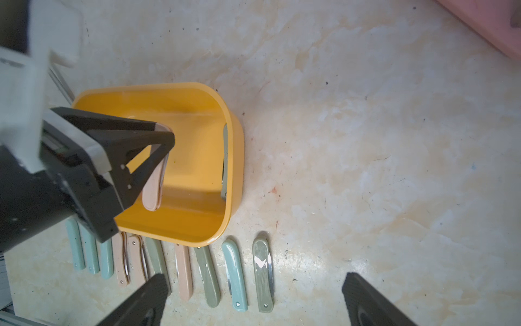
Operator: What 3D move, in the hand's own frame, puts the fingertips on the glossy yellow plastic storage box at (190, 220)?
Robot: left by 9.0 cm, down by 7.8 cm, forward by 12.7 cm
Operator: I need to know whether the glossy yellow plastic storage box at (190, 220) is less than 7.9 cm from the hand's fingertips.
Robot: nope
